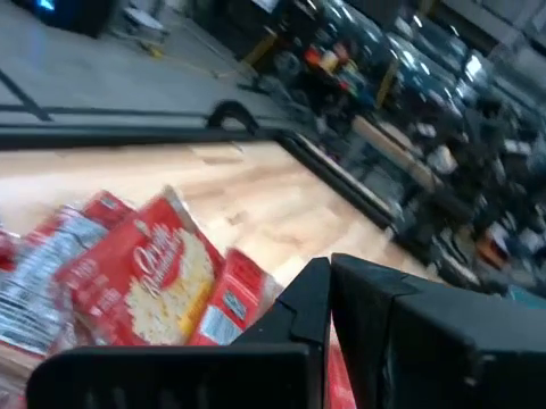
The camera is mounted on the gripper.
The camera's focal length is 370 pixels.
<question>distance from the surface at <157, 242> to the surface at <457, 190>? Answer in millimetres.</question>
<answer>572 mm</answer>
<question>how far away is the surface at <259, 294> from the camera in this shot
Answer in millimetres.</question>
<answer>352 mm</answer>
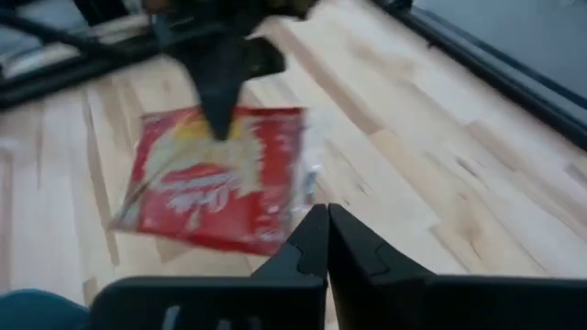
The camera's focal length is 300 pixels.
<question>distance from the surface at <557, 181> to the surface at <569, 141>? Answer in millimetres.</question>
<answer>74 mm</answer>
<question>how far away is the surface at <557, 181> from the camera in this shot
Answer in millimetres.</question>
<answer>363 mm</answer>
